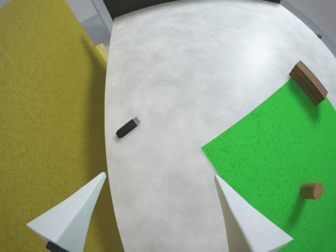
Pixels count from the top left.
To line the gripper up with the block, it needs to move 33 cm right.
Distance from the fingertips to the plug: 15 cm.
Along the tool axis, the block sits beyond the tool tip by 13 cm.
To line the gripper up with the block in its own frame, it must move 10 cm up.
